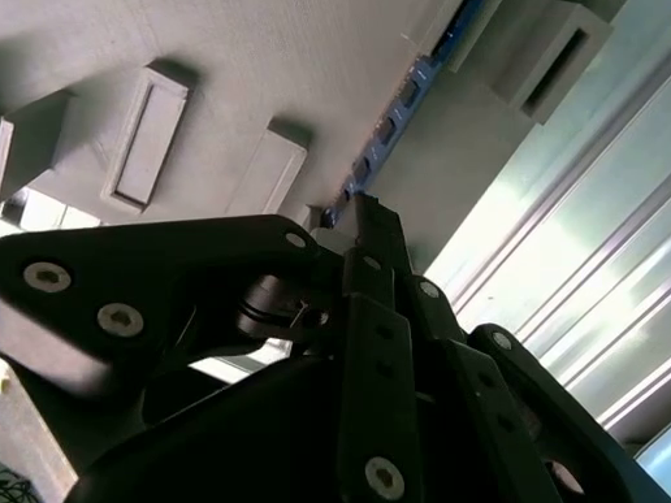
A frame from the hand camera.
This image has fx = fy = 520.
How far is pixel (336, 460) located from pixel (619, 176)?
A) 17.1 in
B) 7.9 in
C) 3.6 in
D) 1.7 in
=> B
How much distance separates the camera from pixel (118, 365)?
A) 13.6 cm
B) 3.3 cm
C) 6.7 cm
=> C
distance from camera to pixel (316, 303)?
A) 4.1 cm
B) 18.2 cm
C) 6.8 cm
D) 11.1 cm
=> D
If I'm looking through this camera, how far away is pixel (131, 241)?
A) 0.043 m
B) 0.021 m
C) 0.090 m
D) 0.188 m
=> C
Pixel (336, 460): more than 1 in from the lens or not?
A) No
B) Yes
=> B
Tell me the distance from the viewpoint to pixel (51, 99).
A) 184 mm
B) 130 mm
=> A
